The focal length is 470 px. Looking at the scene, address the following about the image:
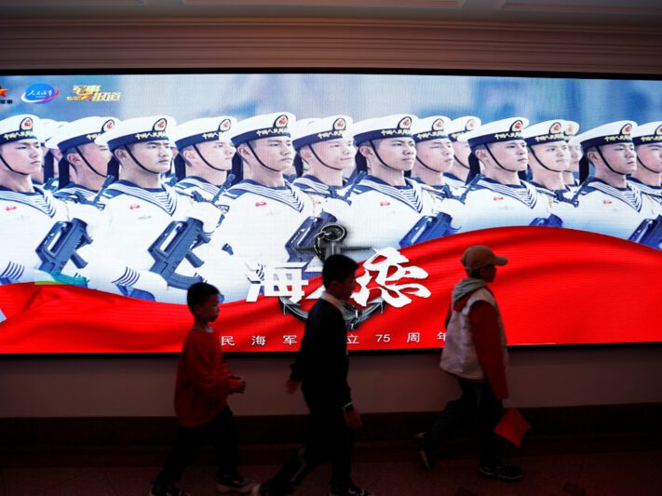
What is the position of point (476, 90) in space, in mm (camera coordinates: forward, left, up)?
(3318, -1030, 1116)

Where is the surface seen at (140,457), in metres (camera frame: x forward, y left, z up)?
(3.19, 1.31, -1.43)

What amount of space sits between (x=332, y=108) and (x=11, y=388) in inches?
119

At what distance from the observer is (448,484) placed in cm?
291

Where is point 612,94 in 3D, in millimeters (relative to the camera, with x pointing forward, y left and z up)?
(3403, -2040, 1115)

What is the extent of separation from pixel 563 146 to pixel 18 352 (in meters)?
4.12

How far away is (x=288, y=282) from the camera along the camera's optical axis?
3248 mm

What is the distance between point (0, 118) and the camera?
10.5 ft

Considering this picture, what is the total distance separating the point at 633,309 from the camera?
344 cm

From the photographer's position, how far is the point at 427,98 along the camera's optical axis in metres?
3.29

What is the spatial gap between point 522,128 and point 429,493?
2510mm

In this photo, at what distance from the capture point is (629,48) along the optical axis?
3.51 meters

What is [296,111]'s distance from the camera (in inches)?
128

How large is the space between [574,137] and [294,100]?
2.02m

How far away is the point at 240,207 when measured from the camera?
3.24 meters

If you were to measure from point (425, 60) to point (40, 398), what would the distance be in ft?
12.1

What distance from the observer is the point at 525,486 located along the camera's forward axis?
9.47 ft

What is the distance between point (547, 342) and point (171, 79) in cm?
325
